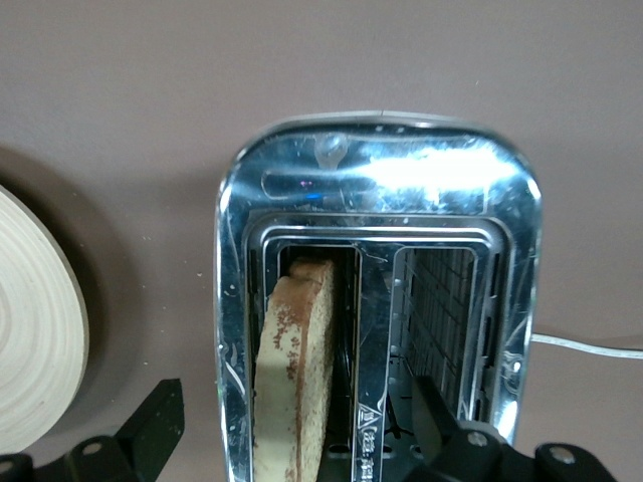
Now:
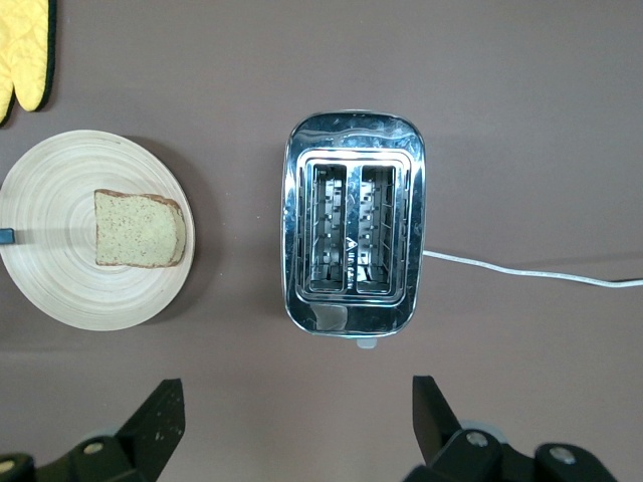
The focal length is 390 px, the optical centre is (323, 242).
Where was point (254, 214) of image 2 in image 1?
[192, 272]
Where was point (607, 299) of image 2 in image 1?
out of view
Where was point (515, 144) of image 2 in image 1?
[627, 152]
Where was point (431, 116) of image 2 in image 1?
[489, 106]
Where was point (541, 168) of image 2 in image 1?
out of view
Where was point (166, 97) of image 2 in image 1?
[19, 72]
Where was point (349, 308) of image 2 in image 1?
out of view
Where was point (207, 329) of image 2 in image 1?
hidden
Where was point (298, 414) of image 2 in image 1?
out of view
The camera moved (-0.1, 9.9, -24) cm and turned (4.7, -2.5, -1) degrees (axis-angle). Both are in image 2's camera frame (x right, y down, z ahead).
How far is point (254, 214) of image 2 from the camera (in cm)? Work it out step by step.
Same point in image 1: (192, 272)
Lens distortion: small
With the camera's turn undone = (192, 272) rotated by (-4.7, 2.5, 1) degrees = (209, 302)
Parallax in y = 302 − 214 = 88 px
Pixels from centre = 302 − 242 = 60 px
Depth = (focal length × move down − pixels from centre × move ahead) / parallax = (390 × 9.9 − 60 × (-24)) / 88 = (3861 − (-1440)) / 88 = 5301 / 88 = 60.2 cm
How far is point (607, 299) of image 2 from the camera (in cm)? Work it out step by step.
Same point in image 1: out of view, so can't triangulate
Depth ≈ 59.6 cm
